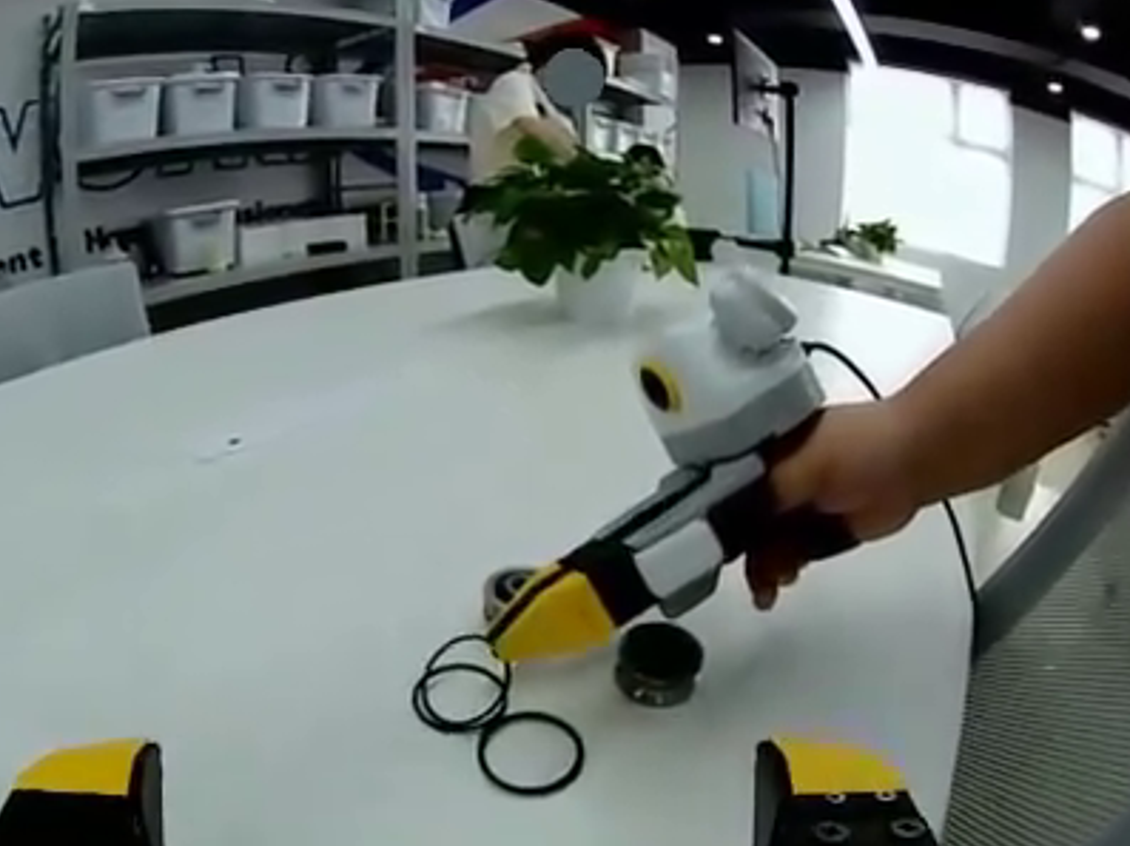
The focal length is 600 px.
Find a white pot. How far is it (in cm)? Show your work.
Position in the image: (599, 300)
Opposite edges: (558, 303), (634, 288)
Apparent size = √((634 - 558)² + (303 - 288)²) = 77 px
True size ≈ 12.6 cm
Depth = focal length × true size / apparent size = 600 × 12.6 / 77 = 98.2 cm
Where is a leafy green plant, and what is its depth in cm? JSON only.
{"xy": [582, 209], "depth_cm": 83.7}
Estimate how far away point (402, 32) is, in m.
2.14
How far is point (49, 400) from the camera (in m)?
0.68
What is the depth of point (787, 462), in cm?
23.3
